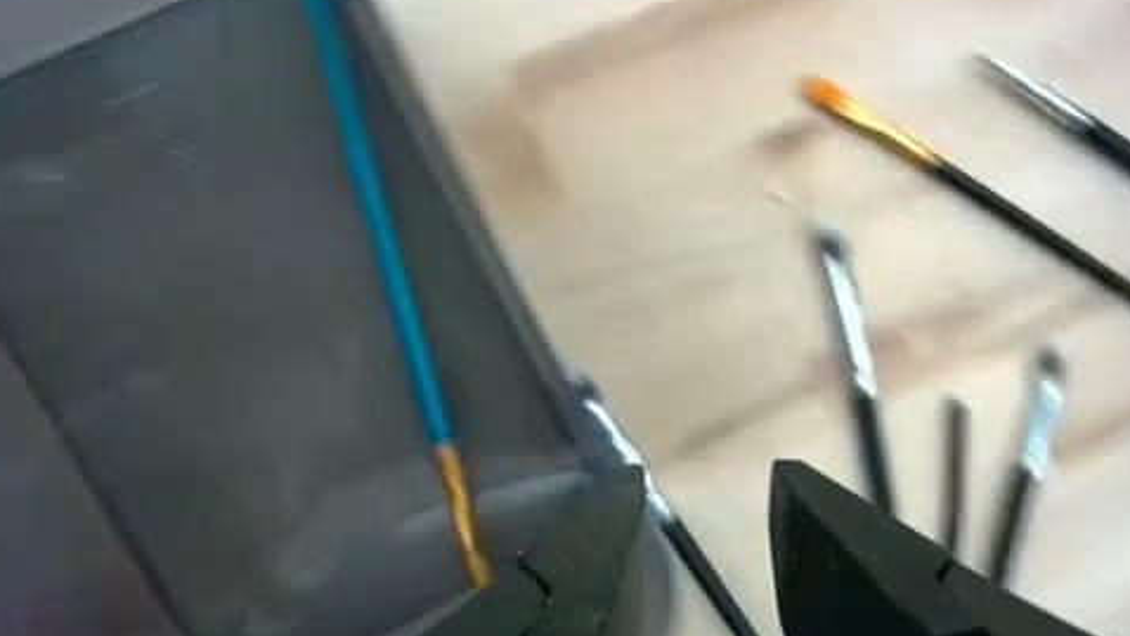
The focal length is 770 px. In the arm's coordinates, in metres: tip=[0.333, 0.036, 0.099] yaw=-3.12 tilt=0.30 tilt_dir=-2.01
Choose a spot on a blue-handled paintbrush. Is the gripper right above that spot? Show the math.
Blue-handled paintbrush: at (384, 258)
Where the gripper would land: (621, 393)
Gap right in the picture ≈ -0.065 m
Gap up in the picture ≈ 0.039 m
Picture right, in the arm's axes = (cos(yaw), sin(yaw)) = (cos(-3.12), sin(-3.12)) = (-1.000, -0.022)
Picture up, in the arm's axes = (-sin(yaw), cos(yaw)) = (0.022, -1.000)
Move = gap right × picture right + gap up × picture up = -0.065 × (-1.000, -0.022) + 0.039 × (0.022, -1.000) = (0.066, -0.038) m
Target = tip + move = (0.333, 0.036) + (0.066, -0.038) = (0.399, -0.002) m
Distance to move = √(0.066² + (-0.038)²) = 0.076 m
Lined up (within 0.02 m)? 0.076 ≥ 0.02, so no
